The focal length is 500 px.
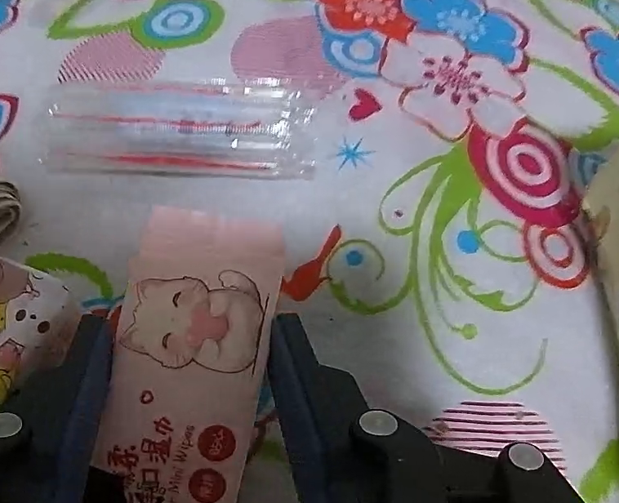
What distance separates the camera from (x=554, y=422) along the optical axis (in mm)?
139

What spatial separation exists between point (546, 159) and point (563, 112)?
0.119 feet

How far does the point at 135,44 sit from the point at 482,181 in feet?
0.573

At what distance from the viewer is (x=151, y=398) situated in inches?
4.47

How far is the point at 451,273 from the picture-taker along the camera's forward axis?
0.165 meters

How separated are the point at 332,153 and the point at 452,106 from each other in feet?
0.203

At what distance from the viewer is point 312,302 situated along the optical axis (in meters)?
0.158

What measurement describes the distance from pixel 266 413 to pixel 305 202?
0.075 metres

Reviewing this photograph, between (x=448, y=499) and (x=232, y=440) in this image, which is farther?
(x=232, y=440)

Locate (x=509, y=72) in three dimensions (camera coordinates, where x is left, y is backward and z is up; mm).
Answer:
(-101, -221, 82)

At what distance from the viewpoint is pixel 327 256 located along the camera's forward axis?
0.545 ft

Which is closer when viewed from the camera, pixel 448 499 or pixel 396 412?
pixel 448 499

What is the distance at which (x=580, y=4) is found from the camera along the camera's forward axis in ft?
0.875

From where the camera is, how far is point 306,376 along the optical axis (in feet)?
0.325

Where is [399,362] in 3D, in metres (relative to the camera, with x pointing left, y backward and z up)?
(-0.028, -0.149, -0.033)

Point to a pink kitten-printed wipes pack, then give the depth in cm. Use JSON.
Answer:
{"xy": [193, 377], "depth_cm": 11.6}

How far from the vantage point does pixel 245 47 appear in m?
0.223

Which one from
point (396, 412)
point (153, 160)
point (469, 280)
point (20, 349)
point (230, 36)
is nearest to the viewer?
point (20, 349)
